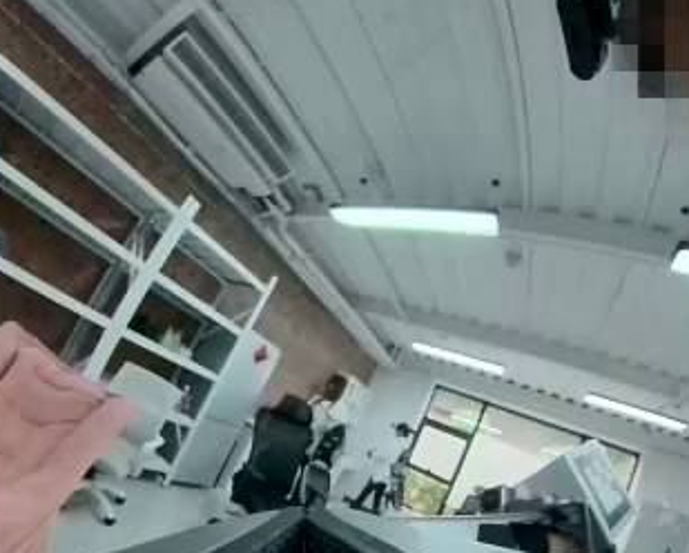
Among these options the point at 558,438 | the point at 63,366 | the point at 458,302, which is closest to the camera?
the point at 63,366

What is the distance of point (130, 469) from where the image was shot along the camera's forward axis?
4.596ft

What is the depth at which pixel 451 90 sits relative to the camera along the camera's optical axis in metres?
1.82

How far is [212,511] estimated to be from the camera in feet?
6.96

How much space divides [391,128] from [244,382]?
2318 mm

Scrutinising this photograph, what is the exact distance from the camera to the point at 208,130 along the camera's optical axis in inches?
94.99

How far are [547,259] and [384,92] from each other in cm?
174.1

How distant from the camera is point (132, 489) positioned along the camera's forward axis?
1.82 meters

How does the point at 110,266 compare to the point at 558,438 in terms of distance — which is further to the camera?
the point at 558,438

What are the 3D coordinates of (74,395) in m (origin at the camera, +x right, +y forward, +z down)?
(-0.871, 0.835, 0.356)

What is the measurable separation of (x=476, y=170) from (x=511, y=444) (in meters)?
4.58

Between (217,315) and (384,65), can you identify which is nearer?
(384,65)

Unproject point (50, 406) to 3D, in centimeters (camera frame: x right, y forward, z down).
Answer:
(-93.8, 77.8, 38.1)

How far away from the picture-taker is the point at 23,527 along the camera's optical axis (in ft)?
1.40

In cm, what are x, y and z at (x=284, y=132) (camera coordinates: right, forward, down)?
(-45.1, 263.6, -115.4)

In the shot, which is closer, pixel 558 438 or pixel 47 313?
pixel 47 313

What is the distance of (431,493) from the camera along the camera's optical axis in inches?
191.43

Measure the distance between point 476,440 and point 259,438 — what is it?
4398 mm

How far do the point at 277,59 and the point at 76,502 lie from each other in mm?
3002

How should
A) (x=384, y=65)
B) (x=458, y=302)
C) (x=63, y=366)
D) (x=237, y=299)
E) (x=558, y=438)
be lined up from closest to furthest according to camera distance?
(x=63, y=366) < (x=384, y=65) < (x=237, y=299) < (x=458, y=302) < (x=558, y=438)

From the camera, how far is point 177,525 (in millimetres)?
1648

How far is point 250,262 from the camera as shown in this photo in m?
3.52

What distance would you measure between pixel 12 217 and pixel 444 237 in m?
3.32
